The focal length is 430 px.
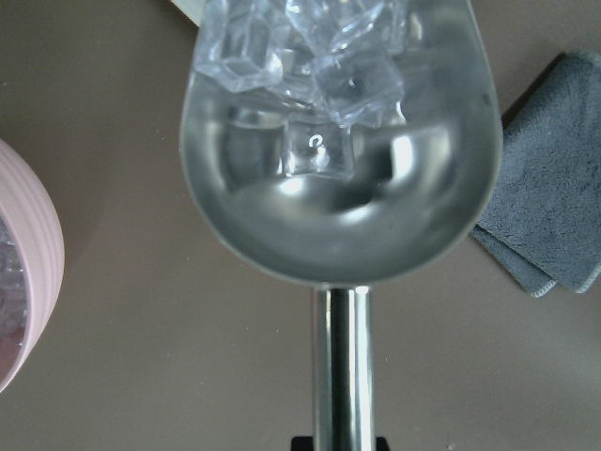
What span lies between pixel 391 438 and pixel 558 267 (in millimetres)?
189

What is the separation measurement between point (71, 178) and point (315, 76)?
0.255 metres

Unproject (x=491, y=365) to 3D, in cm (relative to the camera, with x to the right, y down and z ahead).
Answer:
(14.6, 10.9, 33.4)

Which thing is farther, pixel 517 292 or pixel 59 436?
pixel 59 436

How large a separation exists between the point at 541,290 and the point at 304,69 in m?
0.278

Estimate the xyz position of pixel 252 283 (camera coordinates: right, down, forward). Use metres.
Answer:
(-0.037, 0.044, 0.322)

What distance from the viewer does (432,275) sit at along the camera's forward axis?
0.315 m

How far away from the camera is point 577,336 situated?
1.066 ft

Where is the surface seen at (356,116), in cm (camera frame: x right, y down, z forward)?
(1.4, -2.8, 11.2)

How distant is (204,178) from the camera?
12.2 cm

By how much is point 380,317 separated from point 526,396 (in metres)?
0.136

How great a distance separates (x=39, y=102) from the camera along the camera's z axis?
28.9 centimetres

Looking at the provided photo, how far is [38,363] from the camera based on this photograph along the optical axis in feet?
1.146

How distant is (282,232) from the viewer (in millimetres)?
115

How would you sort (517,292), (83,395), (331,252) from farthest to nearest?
(83,395)
(517,292)
(331,252)

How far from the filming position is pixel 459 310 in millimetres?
322

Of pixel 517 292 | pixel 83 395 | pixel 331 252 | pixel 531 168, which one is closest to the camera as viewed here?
pixel 331 252

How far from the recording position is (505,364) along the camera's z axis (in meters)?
0.334

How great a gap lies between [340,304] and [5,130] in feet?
1.013

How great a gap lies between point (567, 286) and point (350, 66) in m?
0.277

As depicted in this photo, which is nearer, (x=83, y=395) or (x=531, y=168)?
(x=531, y=168)

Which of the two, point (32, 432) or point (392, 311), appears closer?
point (392, 311)

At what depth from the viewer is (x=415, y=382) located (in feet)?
1.120
